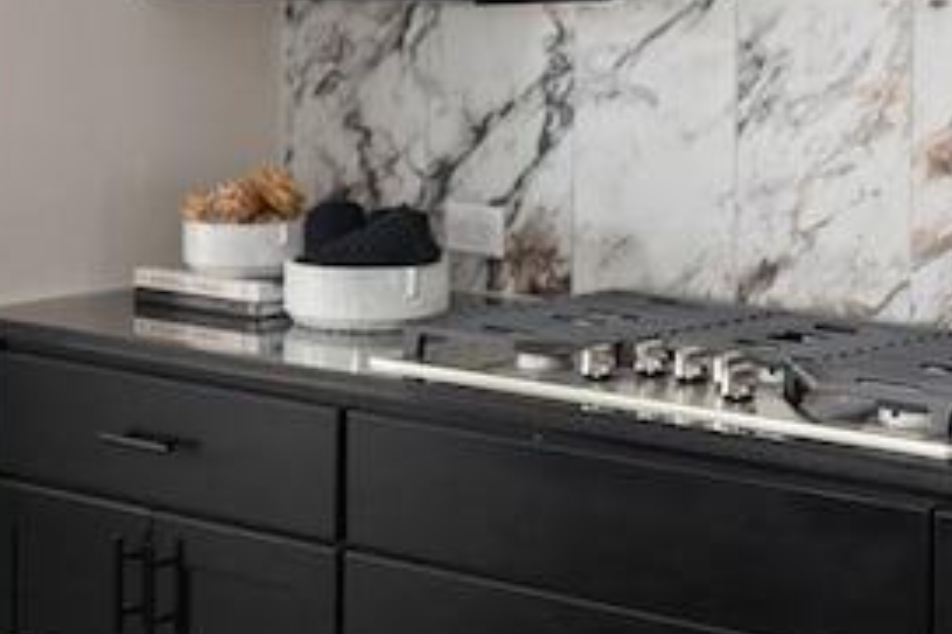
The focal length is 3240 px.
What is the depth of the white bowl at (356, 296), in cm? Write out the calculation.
Edges: (282, 296), (449, 296)
Physical size ≈ 22.4 cm
Size in pixels = 449 - 282 = 167 px
Distance from the camera = focal length · physical size / size in pixels = 3240 · 22.4 / 167 = 434.6 cm
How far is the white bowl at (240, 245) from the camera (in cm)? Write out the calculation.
Edges: (180, 248), (297, 250)
Physical size ≈ 16.3 cm
Size in pixels = √((297 - 180)² + (250 - 248)²) = 117 px
Distance from the camera = focal length · physical size / size in pixels = 3240 · 16.3 / 117 = 451.4 cm
